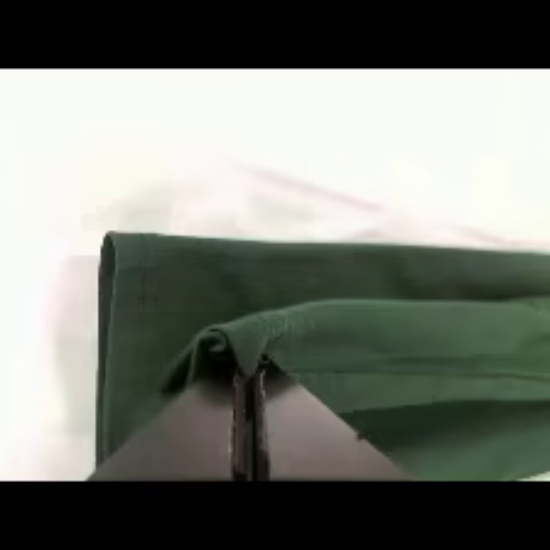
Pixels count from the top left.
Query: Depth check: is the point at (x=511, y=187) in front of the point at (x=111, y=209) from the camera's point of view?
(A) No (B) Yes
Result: (A) No
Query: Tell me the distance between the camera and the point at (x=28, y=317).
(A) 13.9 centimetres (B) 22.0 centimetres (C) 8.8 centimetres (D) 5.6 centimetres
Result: (B) 22.0 centimetres
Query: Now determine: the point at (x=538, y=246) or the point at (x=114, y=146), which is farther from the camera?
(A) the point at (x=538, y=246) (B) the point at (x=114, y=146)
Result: (A) the point at (x=538, y=246)
